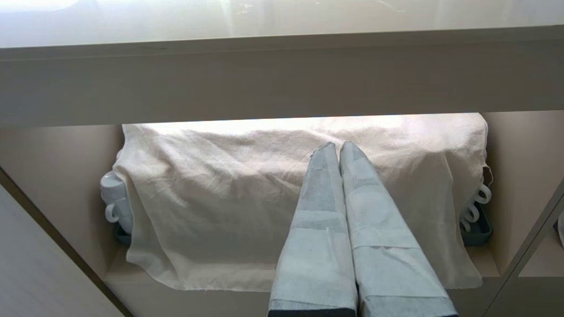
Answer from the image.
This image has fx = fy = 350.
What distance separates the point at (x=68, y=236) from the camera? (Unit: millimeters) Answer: 683
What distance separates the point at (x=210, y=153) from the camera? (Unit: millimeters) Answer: 738
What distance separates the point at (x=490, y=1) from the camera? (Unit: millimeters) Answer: 396
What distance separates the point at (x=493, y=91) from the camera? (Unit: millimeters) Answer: 399
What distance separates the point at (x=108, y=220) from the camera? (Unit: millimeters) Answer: 776
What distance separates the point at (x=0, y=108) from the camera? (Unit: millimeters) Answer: 478
